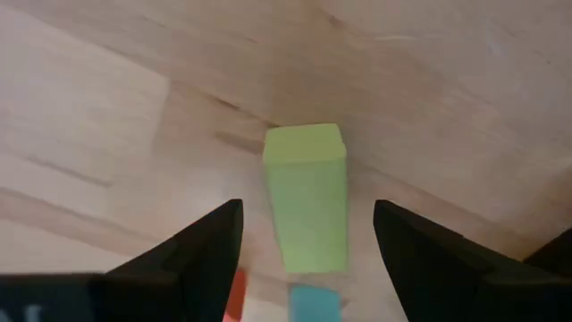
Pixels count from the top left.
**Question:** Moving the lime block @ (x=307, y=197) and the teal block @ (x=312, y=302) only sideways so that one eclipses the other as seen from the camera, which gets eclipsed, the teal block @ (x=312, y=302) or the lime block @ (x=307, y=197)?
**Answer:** the teal block

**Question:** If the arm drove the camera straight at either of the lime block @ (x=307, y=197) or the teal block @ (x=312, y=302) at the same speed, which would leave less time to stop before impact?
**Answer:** the lime block

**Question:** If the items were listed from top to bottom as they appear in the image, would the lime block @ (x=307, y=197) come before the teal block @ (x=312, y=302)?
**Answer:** yes

